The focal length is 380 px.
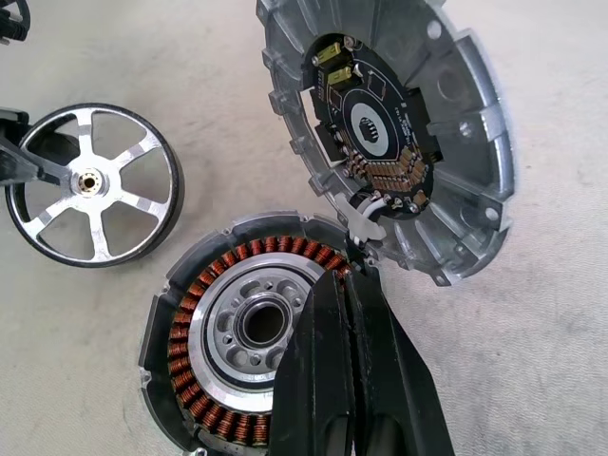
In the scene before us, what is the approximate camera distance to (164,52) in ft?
0.97

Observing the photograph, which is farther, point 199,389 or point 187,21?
point 187,21

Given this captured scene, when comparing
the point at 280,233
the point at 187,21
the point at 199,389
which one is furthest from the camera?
the point at 187,21

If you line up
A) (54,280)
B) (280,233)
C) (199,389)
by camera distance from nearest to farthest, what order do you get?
1. (199,389)
2. (280,233)
3. (54,280)

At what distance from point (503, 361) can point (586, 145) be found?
105mm

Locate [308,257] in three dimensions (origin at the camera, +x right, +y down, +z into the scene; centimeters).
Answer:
(0.3, 1.1, 13.2)

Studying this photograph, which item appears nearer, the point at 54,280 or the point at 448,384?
the point at 448,384

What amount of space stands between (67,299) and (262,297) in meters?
0.10

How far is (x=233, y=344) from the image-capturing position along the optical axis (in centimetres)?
11.8

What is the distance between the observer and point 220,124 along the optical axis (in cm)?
22.2

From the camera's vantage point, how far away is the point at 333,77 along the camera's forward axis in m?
0.09

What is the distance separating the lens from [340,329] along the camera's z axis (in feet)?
0.23

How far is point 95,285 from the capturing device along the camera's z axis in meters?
0.17

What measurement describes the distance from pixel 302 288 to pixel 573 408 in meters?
0.09

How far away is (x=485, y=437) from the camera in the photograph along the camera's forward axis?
106 mm

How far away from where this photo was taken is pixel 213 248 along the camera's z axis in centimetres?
14.1

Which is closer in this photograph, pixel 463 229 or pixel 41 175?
pixel 463 229

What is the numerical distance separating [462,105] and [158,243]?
0.492ft

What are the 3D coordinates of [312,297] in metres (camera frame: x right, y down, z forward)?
(0.003, 0.016, 0.083)

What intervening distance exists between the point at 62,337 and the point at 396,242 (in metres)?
0.15

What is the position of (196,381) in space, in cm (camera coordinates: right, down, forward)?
(-3.3, 4.9, 11.7)

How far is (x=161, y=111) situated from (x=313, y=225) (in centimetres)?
16.4

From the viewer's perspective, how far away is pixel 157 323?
4.94 inches
